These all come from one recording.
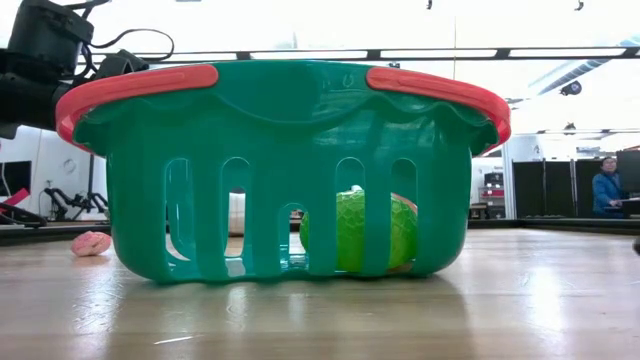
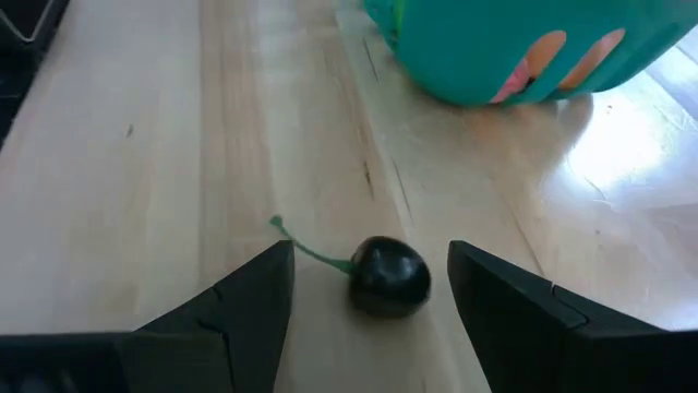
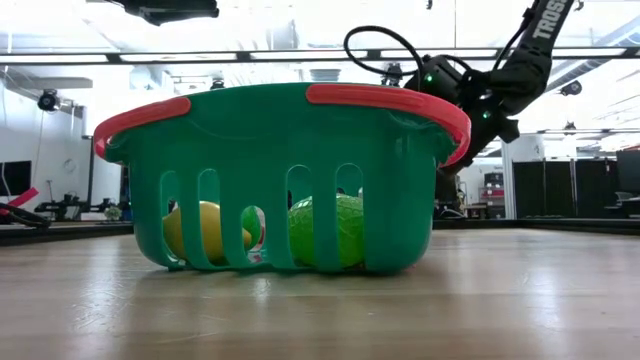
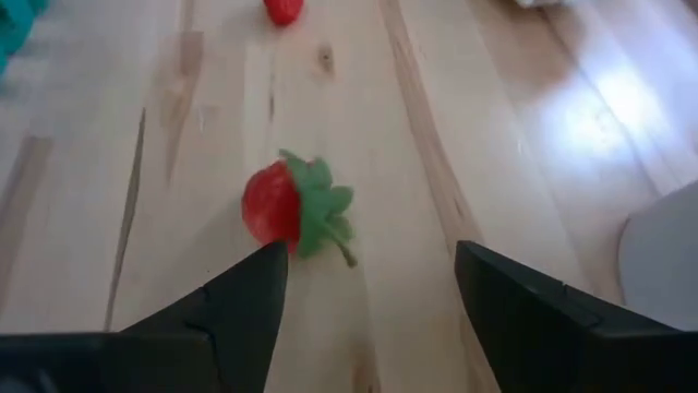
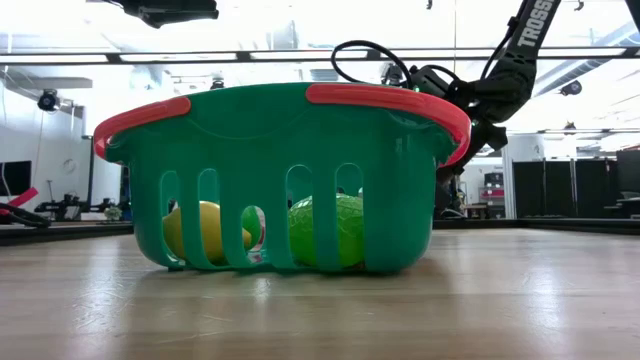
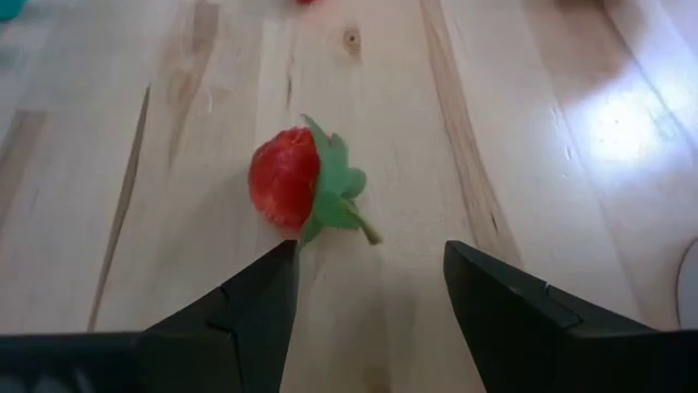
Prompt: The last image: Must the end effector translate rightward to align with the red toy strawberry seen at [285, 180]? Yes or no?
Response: No

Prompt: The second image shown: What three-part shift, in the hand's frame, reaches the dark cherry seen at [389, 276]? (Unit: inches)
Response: Right: 0.0 inches; down: 0.0 inches; back: 0.4 inches

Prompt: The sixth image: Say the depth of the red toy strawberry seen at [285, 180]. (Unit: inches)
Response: 4.4 inches

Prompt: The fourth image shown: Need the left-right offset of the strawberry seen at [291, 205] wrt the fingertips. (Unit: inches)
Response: Left: 1.2 inches

